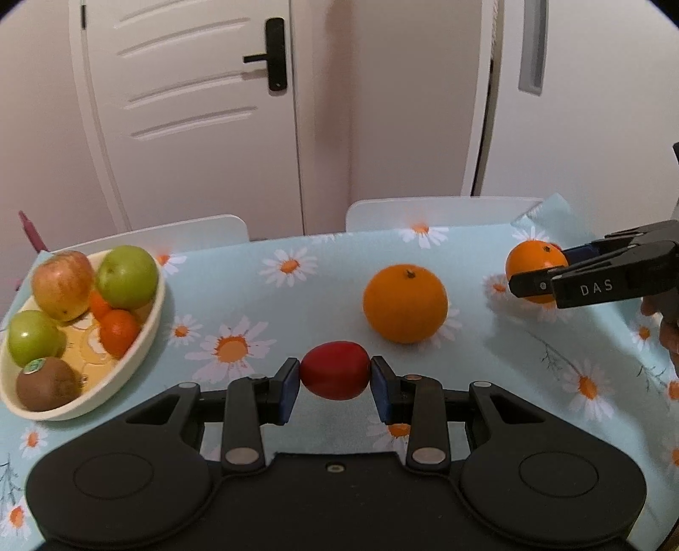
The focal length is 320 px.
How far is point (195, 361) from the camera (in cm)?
21.9
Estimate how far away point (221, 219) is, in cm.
30.5
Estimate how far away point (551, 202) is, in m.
0.322
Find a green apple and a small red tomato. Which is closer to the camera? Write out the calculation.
Green apple: pixel (128, 272), depth ≈ 20.3 cm
Small red tomato: pixel (333, 370), depth ≈ 13.7 cm
Comparison: 13.7 < 20.3
Answer: small red tomato
